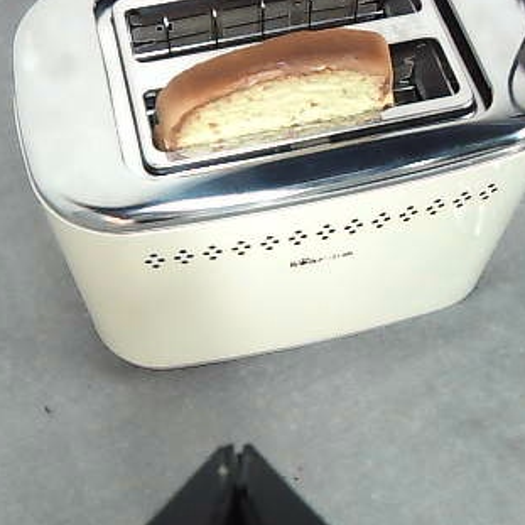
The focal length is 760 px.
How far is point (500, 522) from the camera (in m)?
0.43
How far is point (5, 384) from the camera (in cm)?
48.0
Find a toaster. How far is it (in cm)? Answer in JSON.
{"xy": [247, 247], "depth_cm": 34.2}
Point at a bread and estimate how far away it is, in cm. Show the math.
Position in the image: (287, 85)
Edge pixels: (158, 114), (390, 61)
Apparent size = √((390 − 158)² + (114 − 61)²) = 238 px
Physical size ≈ 10.1 cm
Distance = focal length × physical size / apparent size = 760 × 10.1 / 238 = 32.3 cm
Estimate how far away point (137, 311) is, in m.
0.39
